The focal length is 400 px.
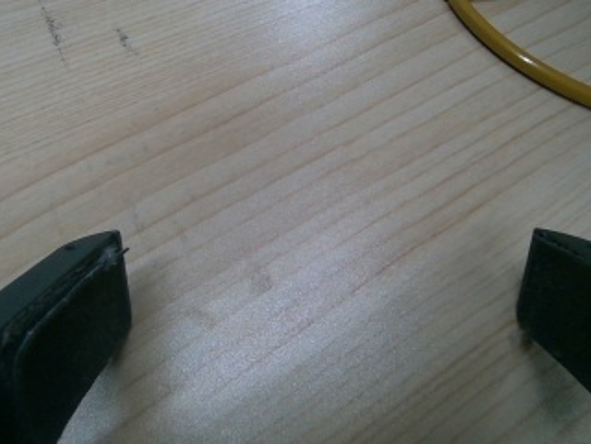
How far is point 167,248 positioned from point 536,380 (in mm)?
118

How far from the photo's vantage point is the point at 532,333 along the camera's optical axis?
114mm

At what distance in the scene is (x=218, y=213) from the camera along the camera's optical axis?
13.5 centimetres

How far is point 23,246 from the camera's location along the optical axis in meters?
0.13

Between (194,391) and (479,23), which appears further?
(479,23)

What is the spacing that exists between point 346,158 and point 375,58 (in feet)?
0.17

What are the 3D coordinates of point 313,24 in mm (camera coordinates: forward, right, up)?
(174, 7, 85)

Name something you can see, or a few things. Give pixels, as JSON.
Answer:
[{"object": "ring", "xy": [554, 78]}]

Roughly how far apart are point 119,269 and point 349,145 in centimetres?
9.3

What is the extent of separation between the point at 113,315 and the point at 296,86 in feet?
0.37

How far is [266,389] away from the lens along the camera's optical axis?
11.3 cm

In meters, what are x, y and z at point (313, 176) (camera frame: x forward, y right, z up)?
(0.142, 0.006, 0.016)

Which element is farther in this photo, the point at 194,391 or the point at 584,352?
the point at 194,391

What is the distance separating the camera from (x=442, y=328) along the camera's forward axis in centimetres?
12.3

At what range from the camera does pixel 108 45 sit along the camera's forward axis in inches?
6.48

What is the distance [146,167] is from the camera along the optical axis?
0.14 meters

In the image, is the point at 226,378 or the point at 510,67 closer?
the point at 226,378

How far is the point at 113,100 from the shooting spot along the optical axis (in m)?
0.15
